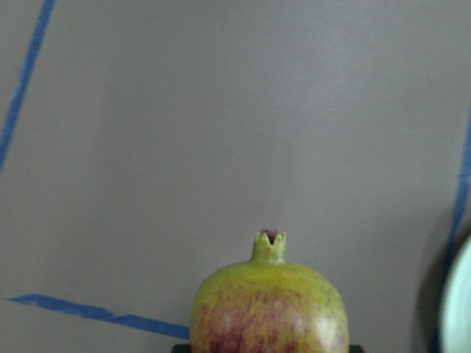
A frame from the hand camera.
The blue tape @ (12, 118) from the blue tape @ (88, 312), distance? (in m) 0.178 meters
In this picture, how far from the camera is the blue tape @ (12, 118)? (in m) 0.294 meters
